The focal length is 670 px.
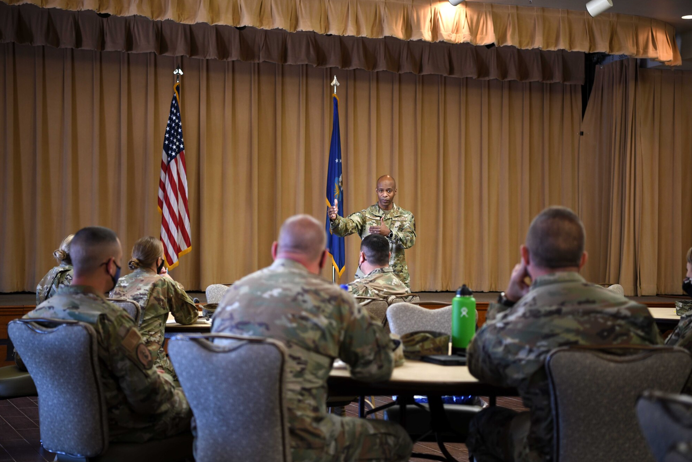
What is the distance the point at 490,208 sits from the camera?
9625 mm

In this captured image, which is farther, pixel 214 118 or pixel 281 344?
pixel 214 118

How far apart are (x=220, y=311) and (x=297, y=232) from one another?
0.36 meters

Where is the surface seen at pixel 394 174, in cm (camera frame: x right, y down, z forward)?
(67, -78, 923)

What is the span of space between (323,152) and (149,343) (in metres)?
5.89

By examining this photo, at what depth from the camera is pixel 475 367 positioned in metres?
2.13

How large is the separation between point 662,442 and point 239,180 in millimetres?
7666

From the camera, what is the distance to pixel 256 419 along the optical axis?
6.31 feet

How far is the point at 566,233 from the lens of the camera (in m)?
2.16

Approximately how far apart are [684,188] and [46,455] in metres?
8.93

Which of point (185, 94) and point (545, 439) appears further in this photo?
point (185, 94)

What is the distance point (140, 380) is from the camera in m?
2.33

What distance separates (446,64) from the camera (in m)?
8.91

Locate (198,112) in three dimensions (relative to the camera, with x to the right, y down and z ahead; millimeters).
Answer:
(-1878, -1503, 8483)

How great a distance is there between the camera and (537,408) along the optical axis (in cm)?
203

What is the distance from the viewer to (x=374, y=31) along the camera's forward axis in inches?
289

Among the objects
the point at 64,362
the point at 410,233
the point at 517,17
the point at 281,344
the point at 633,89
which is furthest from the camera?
the point at 633,89

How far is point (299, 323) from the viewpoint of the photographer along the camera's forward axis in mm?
2020

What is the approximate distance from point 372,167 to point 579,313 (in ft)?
23.6

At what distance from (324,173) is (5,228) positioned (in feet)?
12.9

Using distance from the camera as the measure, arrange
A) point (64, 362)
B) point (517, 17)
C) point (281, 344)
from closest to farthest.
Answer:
point (281, 344), point (64, 362), point (517, 17)

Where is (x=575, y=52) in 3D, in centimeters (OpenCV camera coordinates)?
(325, -252, 946)

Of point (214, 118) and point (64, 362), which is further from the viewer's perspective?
point (214, 118)
